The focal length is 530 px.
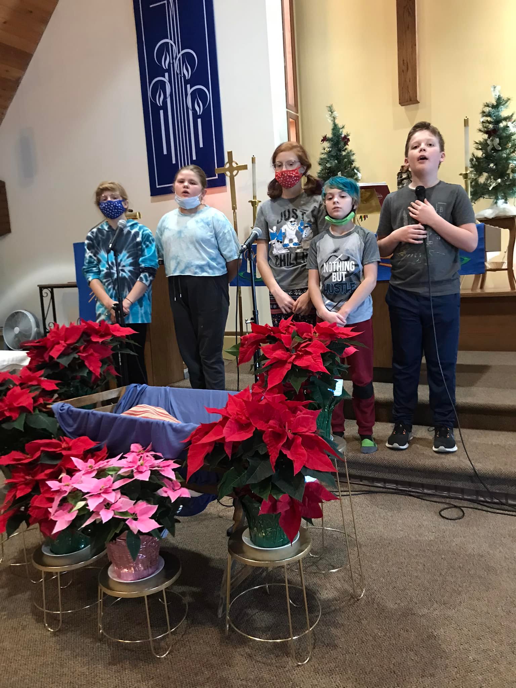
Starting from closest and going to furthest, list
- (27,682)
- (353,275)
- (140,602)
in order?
1. (27,682)
2. (140,602)
3. (353,275)

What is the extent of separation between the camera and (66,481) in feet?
4.53

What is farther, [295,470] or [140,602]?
[140,602]

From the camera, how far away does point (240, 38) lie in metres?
4.30

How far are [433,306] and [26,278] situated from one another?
482 centimetres

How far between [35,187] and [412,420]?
4.67m

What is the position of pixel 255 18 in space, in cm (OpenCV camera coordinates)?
(-2, -258, 423)

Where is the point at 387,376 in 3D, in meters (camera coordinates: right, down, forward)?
(0.77, 0.19, 3.17)

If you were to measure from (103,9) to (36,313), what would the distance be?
3.05 meters

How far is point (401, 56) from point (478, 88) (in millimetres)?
731

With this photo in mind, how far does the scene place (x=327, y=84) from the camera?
5.22 metres

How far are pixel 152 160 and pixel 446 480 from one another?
3836 mm

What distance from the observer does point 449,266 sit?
220cm

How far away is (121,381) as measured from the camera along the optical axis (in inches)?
102

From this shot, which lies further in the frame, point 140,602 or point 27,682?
point 140,602

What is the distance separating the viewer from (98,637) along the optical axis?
58.6 inches

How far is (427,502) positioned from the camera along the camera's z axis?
2205mm

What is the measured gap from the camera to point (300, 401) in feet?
4.22

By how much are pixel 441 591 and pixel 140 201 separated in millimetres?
4273

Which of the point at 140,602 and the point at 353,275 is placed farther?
the point at 353,275

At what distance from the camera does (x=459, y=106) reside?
15.5 feet

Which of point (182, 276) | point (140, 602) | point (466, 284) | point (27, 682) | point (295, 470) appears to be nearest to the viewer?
point (295, 470)

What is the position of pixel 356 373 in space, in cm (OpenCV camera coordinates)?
(41, 13, 225)
